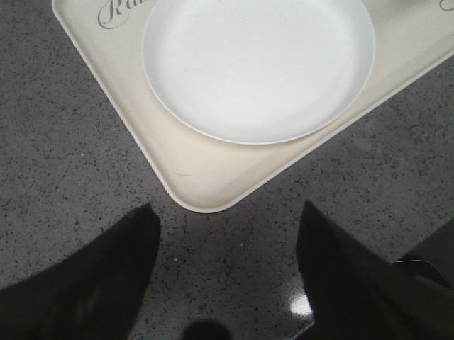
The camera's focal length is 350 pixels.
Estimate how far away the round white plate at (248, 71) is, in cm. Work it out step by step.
Real span ~ 17.4 cm
Edges: (145, 71), (369, 71)
Apparent span = 369 - 145 = 224 px
Distance = focal length * real span / apparent span = 350 * 17.4 / 224 = 27.2 cm
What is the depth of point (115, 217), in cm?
25.4
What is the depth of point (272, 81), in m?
0.284
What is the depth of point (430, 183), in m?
0.247
